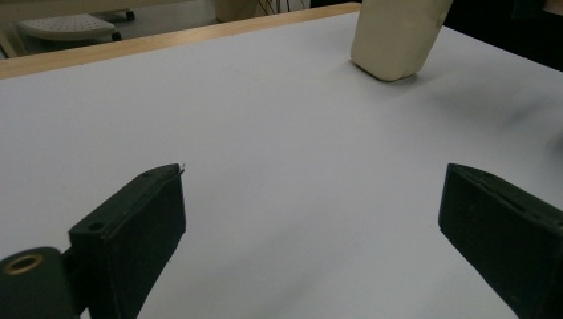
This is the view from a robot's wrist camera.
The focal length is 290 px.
direct distance the spot at [179, 25]–the cup located at [396, 36]: 189.0 cm.
distance camera to the spot at [442, 28]: 54.9 cm.
farther from viewpoint the spot at [254, 136] vs the cup located at [396, 36]: The cup located at [396, 36].
